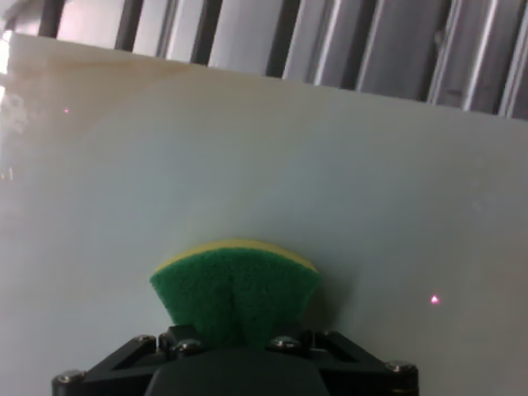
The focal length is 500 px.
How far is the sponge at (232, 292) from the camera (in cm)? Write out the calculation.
True span ≈ 5.7 cm
Edge pixels: (156, 291), (310, 295)
Span in pixels = √((310 − 156)² + (295 − 291)²) = 154 px
Depth = focal length × true span / span in pixels = 500 × 5.7 / 154 = 18.5 cm
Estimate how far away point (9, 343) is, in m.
0.266
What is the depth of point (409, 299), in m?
0.266
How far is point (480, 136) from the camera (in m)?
0.262
